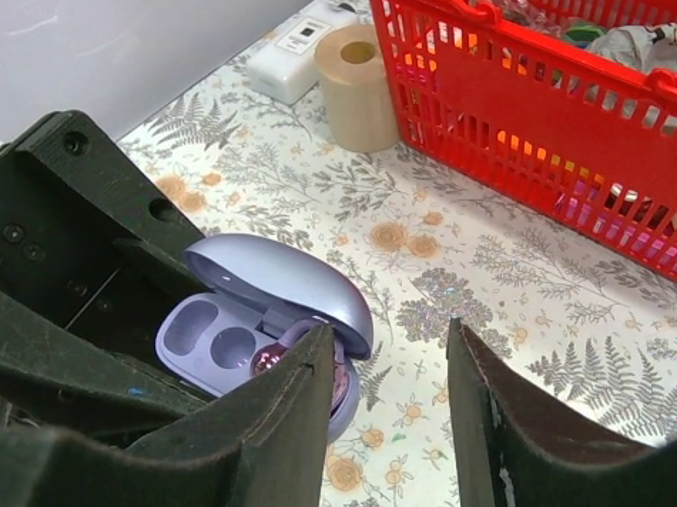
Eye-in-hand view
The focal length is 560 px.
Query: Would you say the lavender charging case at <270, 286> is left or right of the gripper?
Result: left
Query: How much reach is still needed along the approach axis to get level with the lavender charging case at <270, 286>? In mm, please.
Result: 16 millimeters
